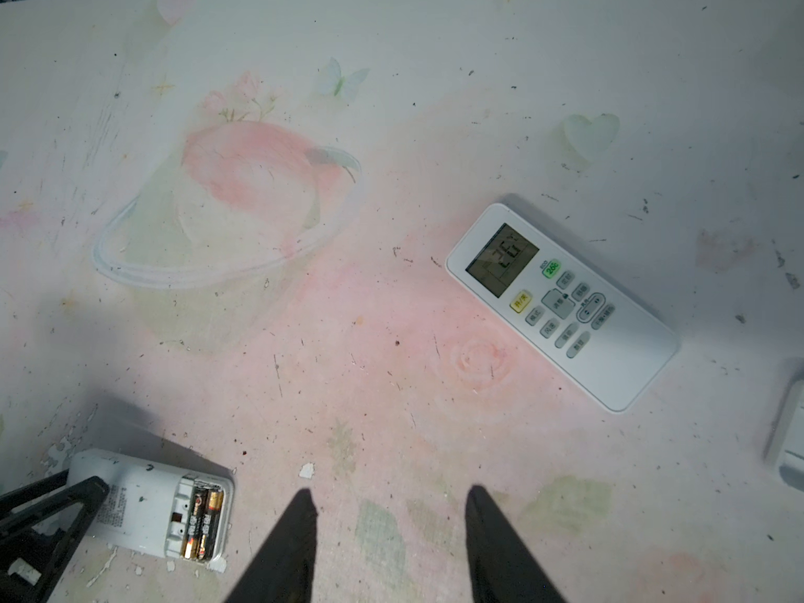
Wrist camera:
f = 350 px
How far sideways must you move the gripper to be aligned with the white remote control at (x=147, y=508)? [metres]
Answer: Left 0.175 metres
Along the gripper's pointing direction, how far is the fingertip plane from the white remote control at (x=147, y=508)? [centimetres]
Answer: 11.1 centimetres
